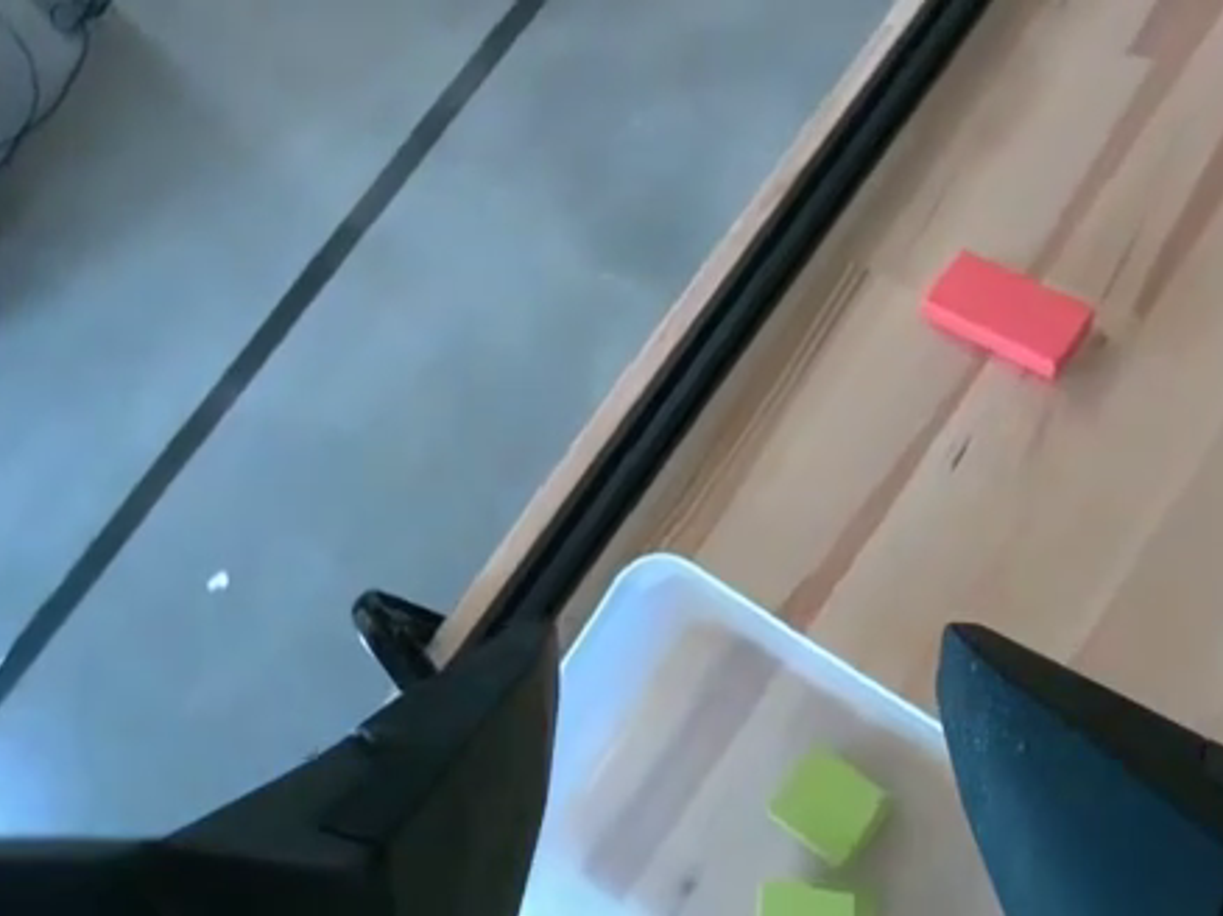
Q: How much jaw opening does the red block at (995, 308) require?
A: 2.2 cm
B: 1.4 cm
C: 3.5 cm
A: C
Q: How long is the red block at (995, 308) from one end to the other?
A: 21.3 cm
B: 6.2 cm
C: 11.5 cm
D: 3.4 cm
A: B
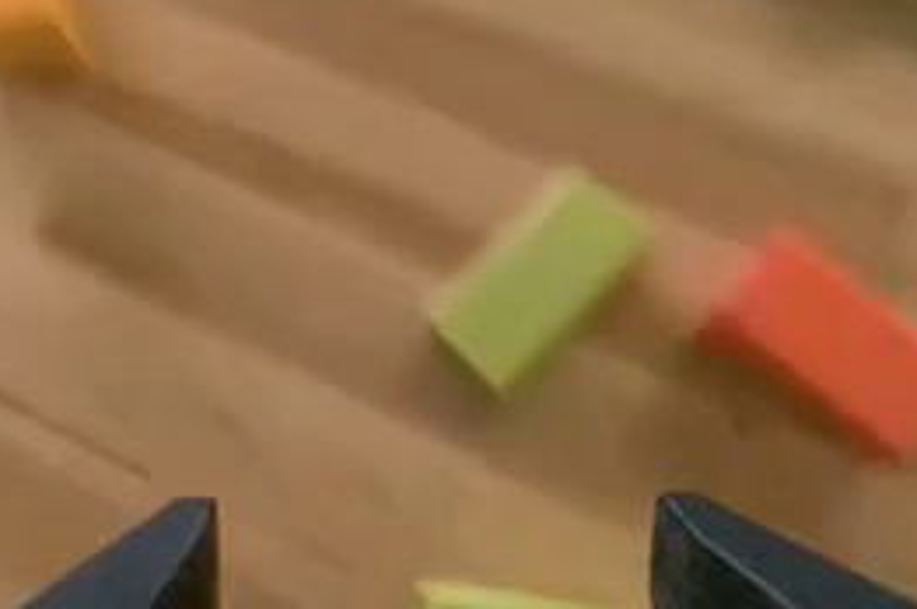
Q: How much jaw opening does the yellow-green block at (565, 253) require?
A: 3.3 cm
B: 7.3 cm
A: A
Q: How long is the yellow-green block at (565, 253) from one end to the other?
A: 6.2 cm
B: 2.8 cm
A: A
